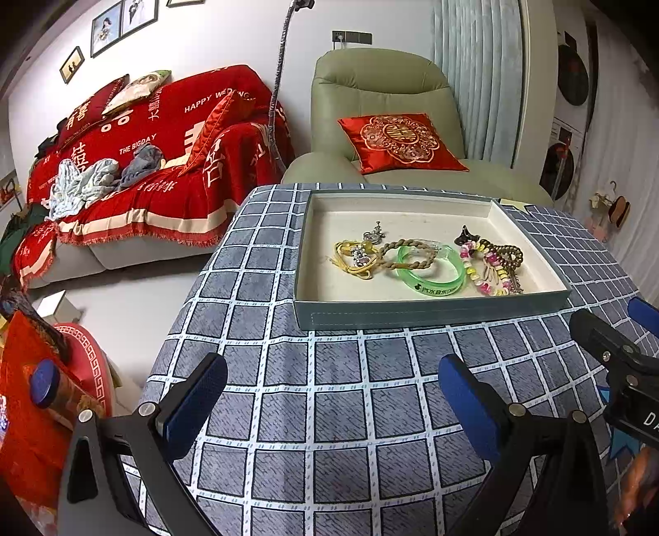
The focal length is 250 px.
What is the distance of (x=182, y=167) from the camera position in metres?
0.907

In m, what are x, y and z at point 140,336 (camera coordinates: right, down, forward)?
(-0.819, 0.232, 0.838)

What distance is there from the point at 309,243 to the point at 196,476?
25.4cm

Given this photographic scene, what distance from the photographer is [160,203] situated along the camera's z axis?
776 millimetres

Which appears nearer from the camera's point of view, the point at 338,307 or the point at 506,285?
the point at 338,307

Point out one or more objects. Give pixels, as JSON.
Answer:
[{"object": "green bangle", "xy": [433, 272]}]

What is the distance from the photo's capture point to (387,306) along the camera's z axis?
18.4 centimetres

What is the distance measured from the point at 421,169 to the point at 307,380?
84.0cm

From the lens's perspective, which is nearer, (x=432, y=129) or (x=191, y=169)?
(x=191, y=169)

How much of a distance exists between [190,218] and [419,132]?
947mm

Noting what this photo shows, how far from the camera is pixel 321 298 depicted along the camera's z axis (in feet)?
0.754

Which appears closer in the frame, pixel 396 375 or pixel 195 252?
pixel 396 375

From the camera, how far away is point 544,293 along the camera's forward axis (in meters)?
0.182

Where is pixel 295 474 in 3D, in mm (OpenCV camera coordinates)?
(-23, 119, 123)

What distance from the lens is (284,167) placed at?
793 millimetres

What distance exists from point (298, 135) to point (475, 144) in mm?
1057

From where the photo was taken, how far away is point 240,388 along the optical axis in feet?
0.553

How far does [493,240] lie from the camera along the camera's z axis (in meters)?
0.305
